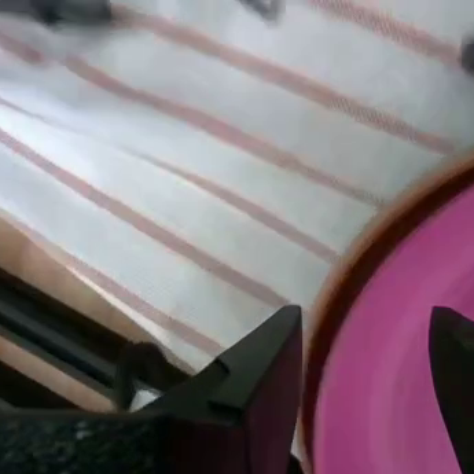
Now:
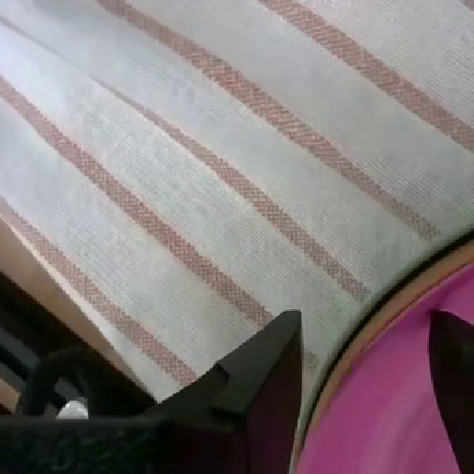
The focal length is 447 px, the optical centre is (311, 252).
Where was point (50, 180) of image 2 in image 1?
[95, 228]
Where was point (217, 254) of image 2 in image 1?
[230, 258]
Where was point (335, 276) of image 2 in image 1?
[324, 257]
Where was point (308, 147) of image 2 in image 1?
[279, 163]
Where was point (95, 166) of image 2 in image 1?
[127, 211]
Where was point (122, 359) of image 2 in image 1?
[175, 354]
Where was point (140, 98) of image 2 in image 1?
[150, 152]
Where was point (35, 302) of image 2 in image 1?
[100, 326]
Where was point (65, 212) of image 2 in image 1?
[110, 250]
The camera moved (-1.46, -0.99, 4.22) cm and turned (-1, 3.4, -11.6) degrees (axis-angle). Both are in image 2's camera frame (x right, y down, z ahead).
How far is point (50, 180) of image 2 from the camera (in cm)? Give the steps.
Same point in image 1: (95, 228)
Lens distortion: small
Corrected for the turn = (95, 228) rotated by (1, -3.4, 11.6) degrees = (71, 172)
Shift in x = 71 - 50 = 21 px
Pixels from centre = 71 - 311 = -240 px
Depth = (focal length * move right - pixels from centre * move ahead) / shift = (447 * (-1.46) - (-240) * 4.22) / 21 = (-652.62 - (-1012.8)) / 21 = 360.18 / 21 = 17.2 cm
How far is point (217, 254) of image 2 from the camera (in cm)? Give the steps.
Same point in image 1: (230, 258)
Lens distortion: small
Corrected for the turn = (230, 258) rotated by (1, -3.4, 11.6) degrees = (204, 231)
Shift in y = 231 - 254 = -23 px
Pixels from centre = 231 - 252 = -21 px
Depth = (focal length * move down - pixels from centre * move ahead) / shift = (447 * (-0.99) - (-21) * 4.22) / (-23) = (-442.53 - (-88.62)) / (-23) = -353.91 / (-23) = 15.4 cm
